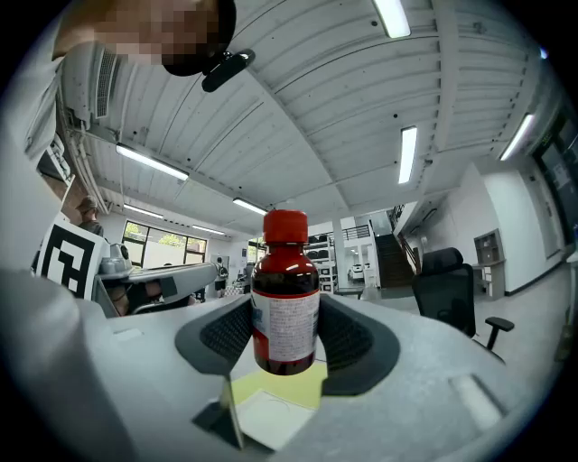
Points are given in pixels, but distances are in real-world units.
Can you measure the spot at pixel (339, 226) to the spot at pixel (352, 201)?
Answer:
Just about 0.79 meters.
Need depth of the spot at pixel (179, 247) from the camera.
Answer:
Depth: 4.70 meters.
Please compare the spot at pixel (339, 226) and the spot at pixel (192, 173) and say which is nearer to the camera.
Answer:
That's the spot at pixel (192, 173).
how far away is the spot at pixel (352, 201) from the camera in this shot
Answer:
Roughly 3.40 meters from the viewpoint.
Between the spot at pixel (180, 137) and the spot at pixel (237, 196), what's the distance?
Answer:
roughly 1.58 meters
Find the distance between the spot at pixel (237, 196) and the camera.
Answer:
The camera is 2.84 meters from the spot at pixel (237, 196).
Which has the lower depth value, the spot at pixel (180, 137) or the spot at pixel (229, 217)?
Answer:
The spot at pixel (180, 137), by the look of it.
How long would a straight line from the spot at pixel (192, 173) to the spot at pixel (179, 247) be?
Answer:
Close to 4.11 meters.
